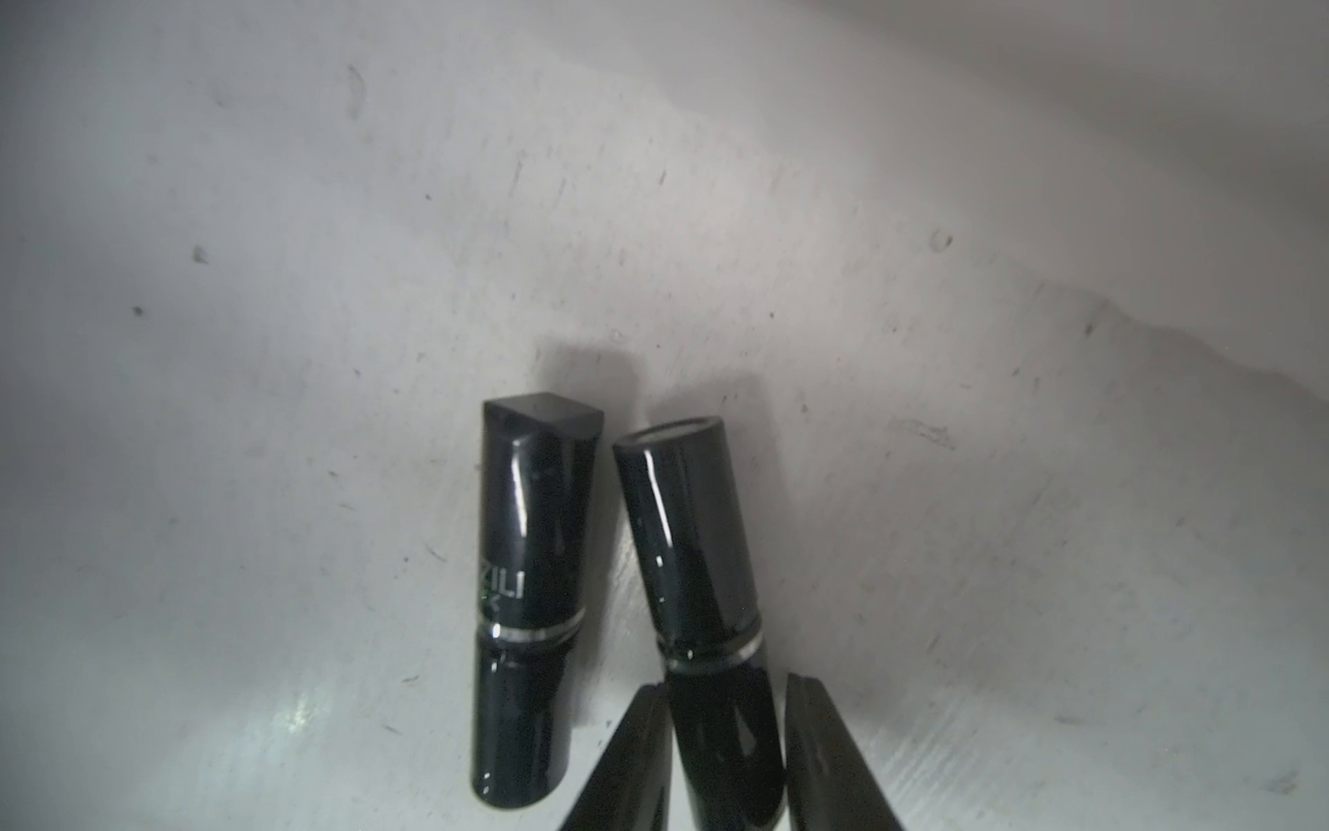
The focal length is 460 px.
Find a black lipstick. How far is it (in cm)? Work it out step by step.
Position in the image: (542, 431)
Opposite edges: (478, 598), (580, 602)
Span in the image = sqrt((580 - 478)**2 + (602 - 598)**2) = 102 px
Physical span ~ 1.9 cm
Depth = focal length * physical span / span in the image = 460 * 1.9 / 102 = 8.6 cm
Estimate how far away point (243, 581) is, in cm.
10.9
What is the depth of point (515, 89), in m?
0.08
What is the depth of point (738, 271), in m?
0.09
